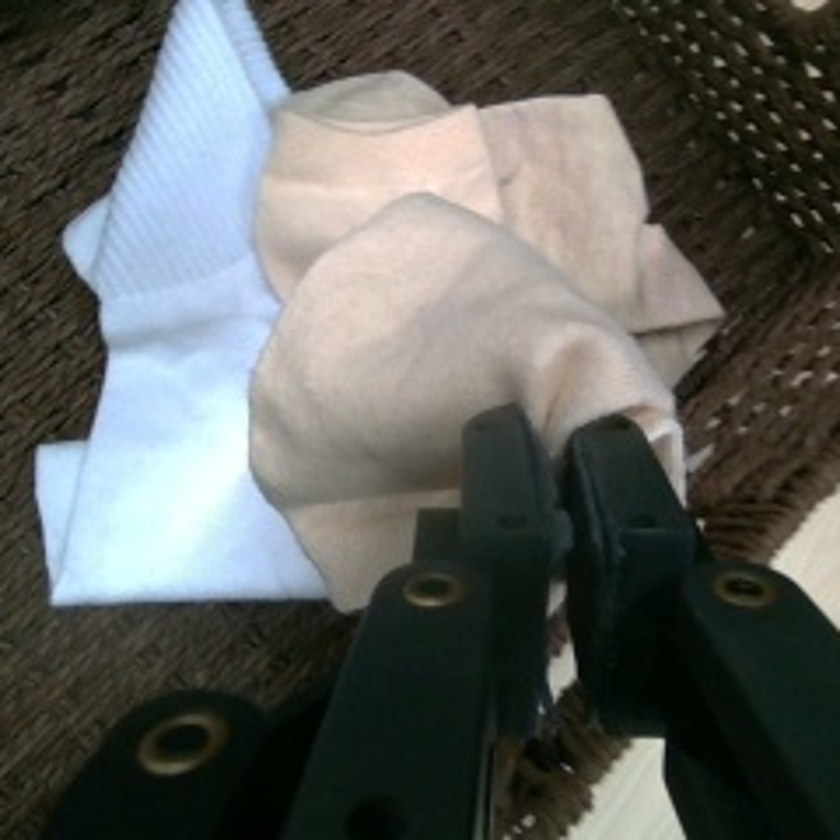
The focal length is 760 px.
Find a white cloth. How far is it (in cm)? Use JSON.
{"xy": [166, 533], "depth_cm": 22.5}
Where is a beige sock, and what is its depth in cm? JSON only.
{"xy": [439, 327], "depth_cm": 14.3}
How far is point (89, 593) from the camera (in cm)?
21.8
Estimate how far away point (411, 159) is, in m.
0.233
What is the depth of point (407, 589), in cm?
7.3
